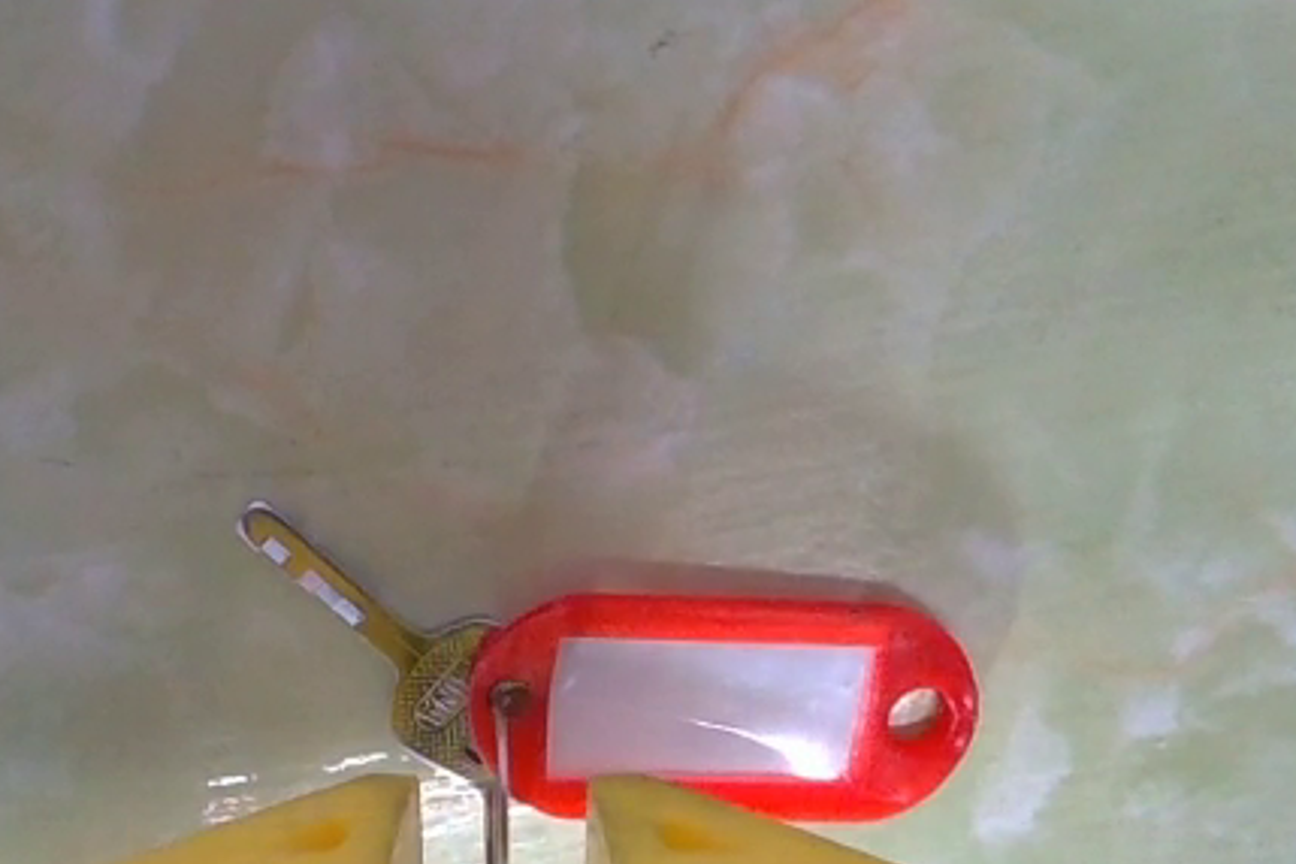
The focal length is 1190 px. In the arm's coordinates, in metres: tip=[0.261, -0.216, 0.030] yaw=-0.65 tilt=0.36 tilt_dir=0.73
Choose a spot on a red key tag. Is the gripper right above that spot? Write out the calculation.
Red key tag: pixel (786, 708)
Spot straight below the gripper: (492, 678)
Gap right in the picture ≈ 0.028 m
Gap up in the picture ≈ -0.004 m
Picture right, in the arm's axes = (cos(yaw), sin(yaw)) = (cos(-0.65), sin(-0.65)) = (0.796, -0.605)
Picture up, in the arm's axes = (-sin(yaw), cos(yaw)) = (0.605, 0.796)
Move = gap right * picture right + gap up * picture up = 0.028 * (0.796, -0.605) + (-0.004) * (0.605, 0.796) = (0.020, -0.020) m
New position = tip + move = (0.261, -0.216) + (0.020, -0.020) = (0.281, -0.236) m
Length of the move = sqrt(0.020^2 + (-0.020)^2) = 0.028 m
Lined up (within 0.02 m)? 0.028 >= 0.02, so no
